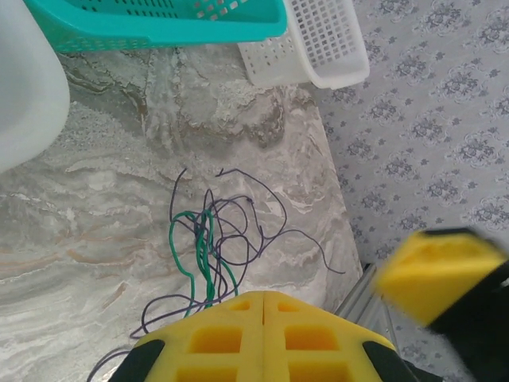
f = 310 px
Query: Is the gripper currently to the right of the teal basket @ 75,25, so that it must move left? Return JSON.
Result: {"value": true}
Query: How much approach distance remains between the fingertips and the teal basket @ 75,25, in cm? Return JSON.
Result: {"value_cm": 10.0}
Query: Operator here: in the gripper camera, should I jog up or down to aim at the teal basket @ 75,25? Return JSON.
Result: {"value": "up"}
